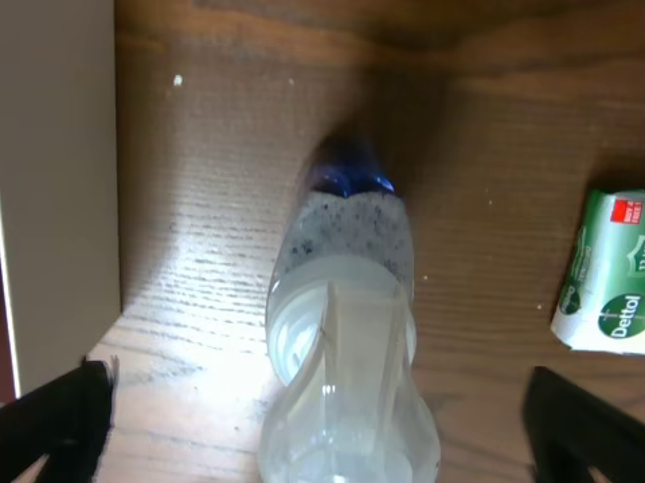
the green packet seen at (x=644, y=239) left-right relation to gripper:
right
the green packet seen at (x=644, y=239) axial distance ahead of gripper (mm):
119
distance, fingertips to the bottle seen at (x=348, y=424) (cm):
2.2
